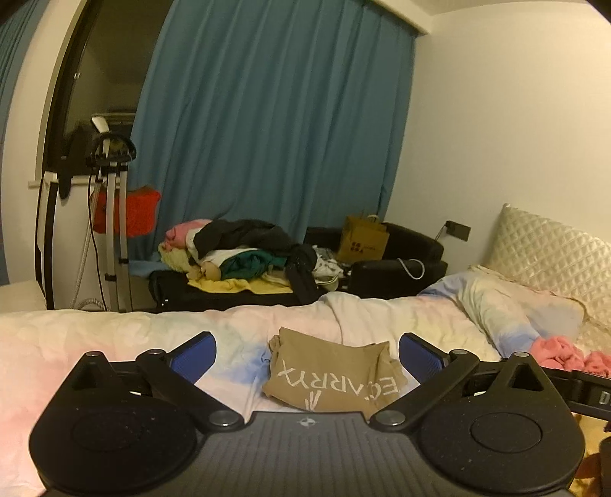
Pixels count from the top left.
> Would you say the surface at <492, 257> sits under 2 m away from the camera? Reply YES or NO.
YES.
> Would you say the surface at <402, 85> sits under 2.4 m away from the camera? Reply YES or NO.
YES.
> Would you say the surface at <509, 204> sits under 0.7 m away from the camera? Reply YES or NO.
NO.
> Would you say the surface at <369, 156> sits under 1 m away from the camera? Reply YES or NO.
NO.
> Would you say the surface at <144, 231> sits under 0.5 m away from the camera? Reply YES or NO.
NO.
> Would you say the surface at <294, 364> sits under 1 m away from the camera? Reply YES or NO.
YES.
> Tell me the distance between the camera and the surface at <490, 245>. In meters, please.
1.42 m.
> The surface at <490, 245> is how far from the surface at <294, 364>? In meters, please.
1.45 m.
